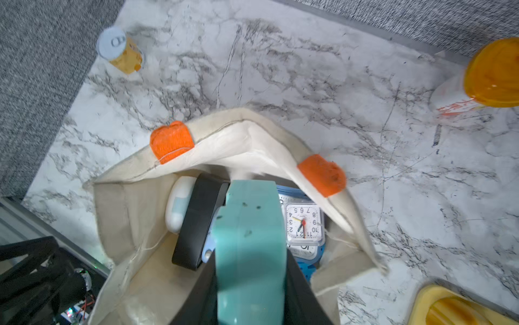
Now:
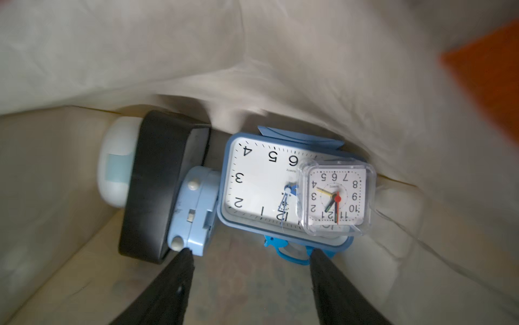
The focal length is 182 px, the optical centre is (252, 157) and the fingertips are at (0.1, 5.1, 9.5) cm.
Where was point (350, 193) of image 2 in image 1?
[311, 220]
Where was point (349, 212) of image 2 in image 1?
[312, 232]
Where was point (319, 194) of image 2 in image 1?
[293, 220]
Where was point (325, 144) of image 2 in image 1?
[298, 192]
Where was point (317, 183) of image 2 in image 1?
[292, 214]
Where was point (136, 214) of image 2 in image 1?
[187, 234]
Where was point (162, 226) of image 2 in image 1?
[200, 244]
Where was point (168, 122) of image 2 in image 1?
[209, 180]
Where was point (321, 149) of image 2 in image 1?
[294, 195]
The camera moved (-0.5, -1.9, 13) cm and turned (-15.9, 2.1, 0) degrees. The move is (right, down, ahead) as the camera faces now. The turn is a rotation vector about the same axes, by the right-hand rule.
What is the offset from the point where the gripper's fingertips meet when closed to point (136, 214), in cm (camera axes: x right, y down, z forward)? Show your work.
In image 1: (187, 234)
Lens distortion: small
Without the rotation = (187, 234) rotated by (15.9, -2.1, 0) degrees = (184, 180)
Shift in x = 184 - 136 = 48 px
Pixels from centre = 184 - 252 = -68 px
Depth = (focal length * move right - pixels from centre * move ahead) / shift = (182 * (-0.5) - (-68) * 13) / 48 = (-91 - (-884)) / 48 = 793 / 48 = 16.5 cm
Right of the camera ~ -10.5 cm
Down from the camera ~ 4.8 cm
Offset = (right, down, depth) - fingertips = (-10.5, 4.8, 16.5) - (0.1, 5.1, 9.5) = (-10.6, -0.3, 7.0) cm
Between the fingers? no
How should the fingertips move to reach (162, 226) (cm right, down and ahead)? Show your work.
In image 1: (200, 244)
Lens distortion: small, but non-square pixels can throw off triangulation
Depth ~ 17.3 cm
Right of the camera ~ -8.6 cm
Down from the camera ~ 6.1 cm
Offset = (right, down, depth) - fingertips = (-8.6, 6.1, 17.3) - (0.1, 5.1, 9.5) = (-8.7, 1.0, 7.8) cm
Between the fingers? no
